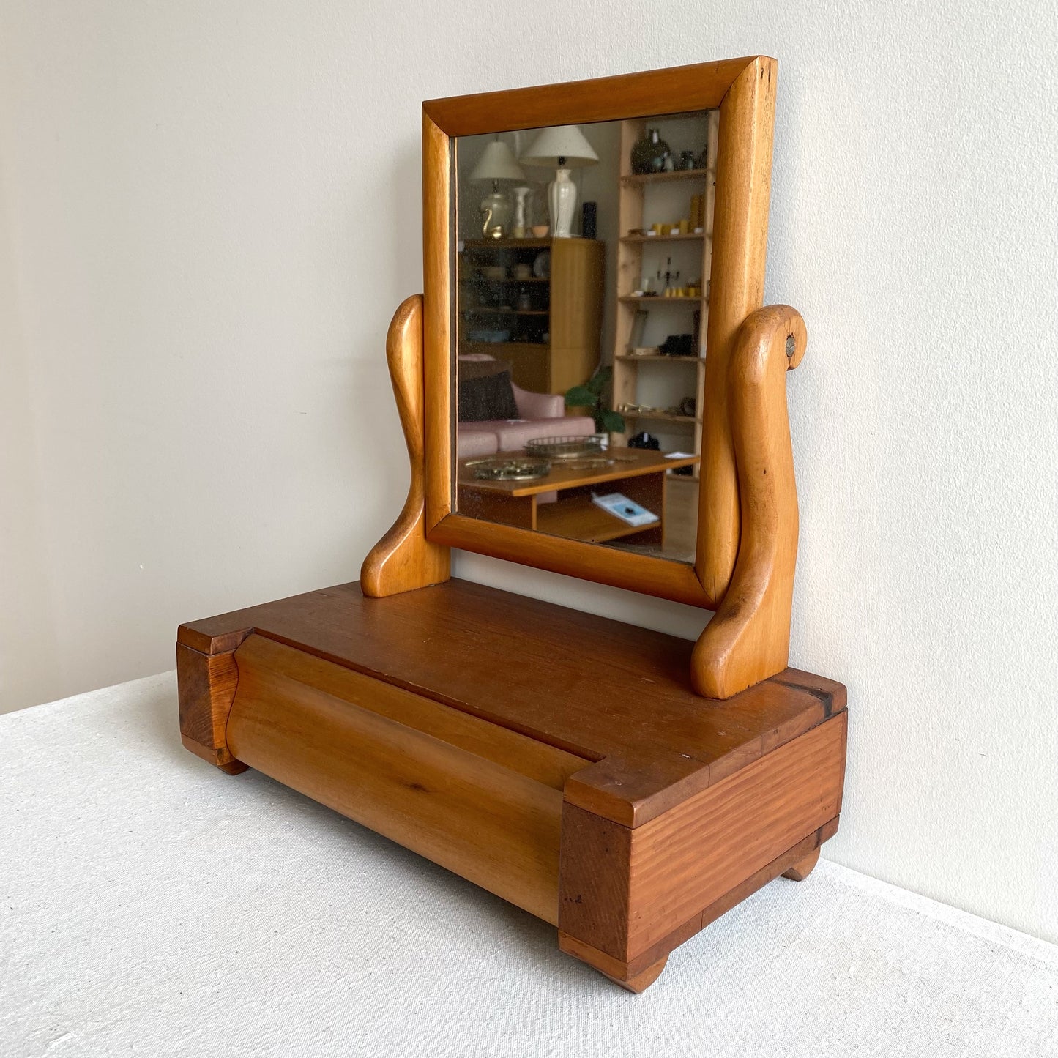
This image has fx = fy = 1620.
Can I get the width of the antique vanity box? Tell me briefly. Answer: Around 358 mm across.
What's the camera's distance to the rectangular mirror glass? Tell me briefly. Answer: About 1020 mm from the camera.
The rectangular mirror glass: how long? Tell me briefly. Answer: About 259 mm, I think.
